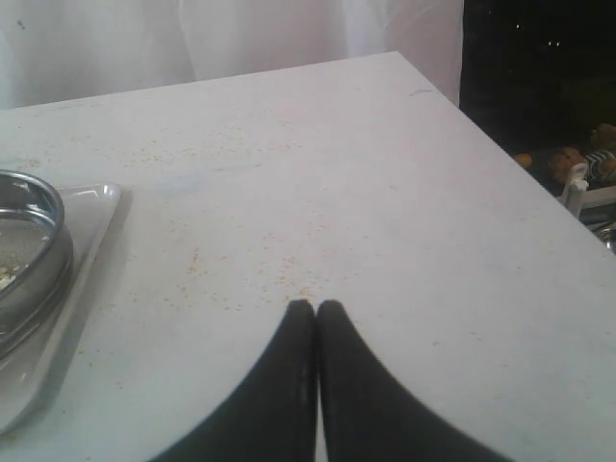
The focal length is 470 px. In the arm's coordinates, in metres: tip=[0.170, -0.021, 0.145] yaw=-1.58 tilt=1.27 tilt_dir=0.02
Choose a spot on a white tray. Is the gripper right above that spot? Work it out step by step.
White tray: at (90, 206)
Spot straight below the gripper: below the picture
Offset right in the picture ≈ -0.214 m
Offset up in the picture ≈ 0.281 m
Picture right, in the arm's axes = (cos(yaw), sin(yaw)) = (cos(-1.58), sin(-1.58)) = (-0.009, -1.000)
Picture up, in the arm's axes = (-sin(yaw), cos(yaw)) = (1.000, -0.009)
Move = offset right · picture right + offset up · picture up = -0.214 · (-0.009, -1.000) + 0.281 · (1.000, -0.009) = (0.283, 0.211) m
Target = tip + move = (0.170, -0.021) + (0.283, 0.211) = (0.453, 0.190) m
Distance to move = √(0.283² + 0.211²) = 0.353 m
Lined up (within 0.02 m)? 0.353 ≥ 0.02, so no
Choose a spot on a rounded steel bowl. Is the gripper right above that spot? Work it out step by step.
Rounded steel bowl: at (35, 238)
Spot straight below the gripper: below the picture
Offset right in the picture ≈ -0.238 m
Offset up in the picture ≈ 0.228 m
Picture right, in the arm's axes = (cos(yaw), sin(yaw)) = (cos(-1.58), sin(-1.58)) = (-0.009, -1.000)
Picture up, in the arm's axes = (-sin(yaw), cos(yaw)) = (1.000, -0.009)
Move = offset right · picture right + offset up · picture up = -0.238 · (-0.009, -1.000) + 0.228 · (1.000, -0.009) = (0.230, 0.236) m
Target = tip + move = (0.170, -0.021) + (0.230, 0.236) = (0.400, 0.215) m
Distance to move = √(0.230² + 0.236²) = 0.330 m
Lined up (within 0.02 m)? 0.330 ≥ 0.02, so no
